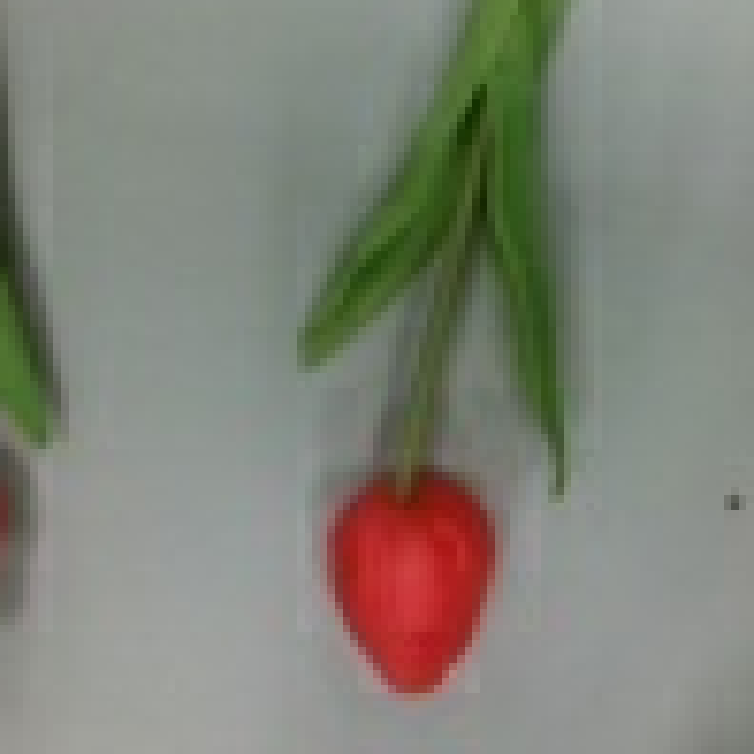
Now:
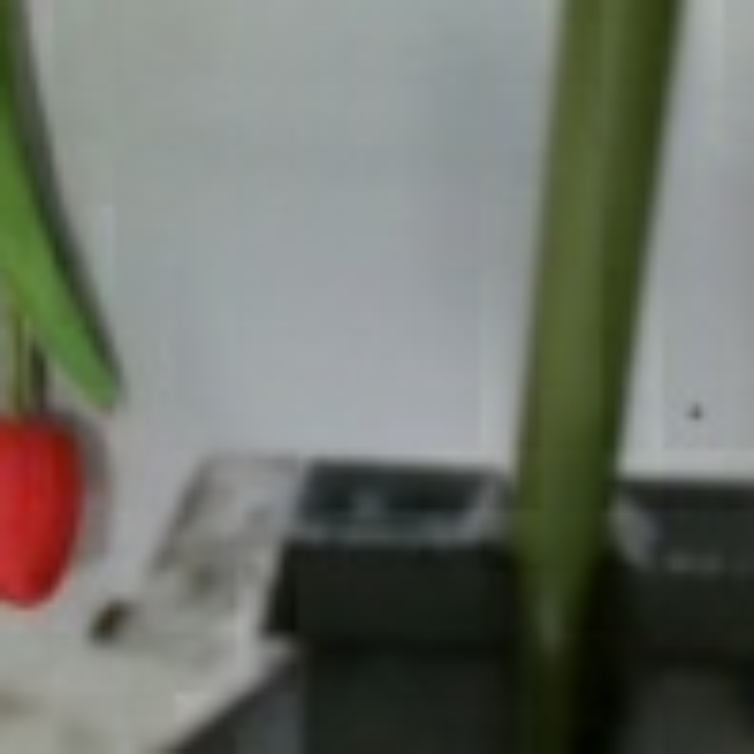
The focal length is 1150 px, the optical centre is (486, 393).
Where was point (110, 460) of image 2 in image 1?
[36, 502]
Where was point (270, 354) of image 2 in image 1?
[246, 392]
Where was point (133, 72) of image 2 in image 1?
[117, 42]
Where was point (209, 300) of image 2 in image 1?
[180, 323]
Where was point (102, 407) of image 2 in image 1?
[34, 438]
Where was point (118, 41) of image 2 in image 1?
[102, 3]
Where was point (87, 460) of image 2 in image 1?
[7, 500]
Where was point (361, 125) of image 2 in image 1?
[387, 134]
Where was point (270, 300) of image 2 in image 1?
[253, 329]
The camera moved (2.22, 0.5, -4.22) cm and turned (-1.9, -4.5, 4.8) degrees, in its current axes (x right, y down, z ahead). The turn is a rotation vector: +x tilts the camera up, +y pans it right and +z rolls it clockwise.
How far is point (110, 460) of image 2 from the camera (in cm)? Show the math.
Match in image 1: (36, 502)
Lens distortion: small
With the camera's turn undone = (36, 502) rotated by (1.9, 4.5, -4.8) degrees = (147, 494)
Shift in x = 147 - 110 = 37 px
Pixels from centre = 147 - 486 = -339 px
Depth = (focal length × move right - pixels from centre × move ahead) / shift = (1150 × 2.22 - (-339) × (-4.22)) / 37 = (2553 - 1430.58) / 37 = 1122.42 / 37 = 30.3 cm
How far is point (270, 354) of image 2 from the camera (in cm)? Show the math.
Match in image 1: (246, 392)
Lens distortion: small
With the camera's turn undone = (246, 392) rotated by (1.9, 4.5, -4.8) degrees = (338, 370)
Shift in x = 338 - 270 = 68 px
Pixels from centre = 338 - 486 = -148 px
Depth = (focal length × move right - pixels from centre × move ahead) / shift = (1150 × 2.22 - (-148) × (-4.22)) / 68 = (2553 - 624.56) / 68 = 1928.44 / 68 = 28.4 cm
